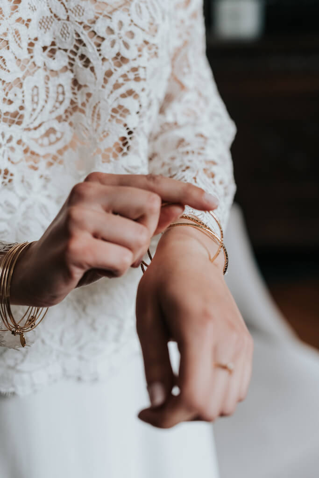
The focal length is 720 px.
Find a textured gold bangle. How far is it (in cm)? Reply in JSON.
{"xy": [203, 230], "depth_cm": 54.6}
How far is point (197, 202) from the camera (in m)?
0.489
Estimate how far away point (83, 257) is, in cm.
45.4
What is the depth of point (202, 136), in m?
0.663
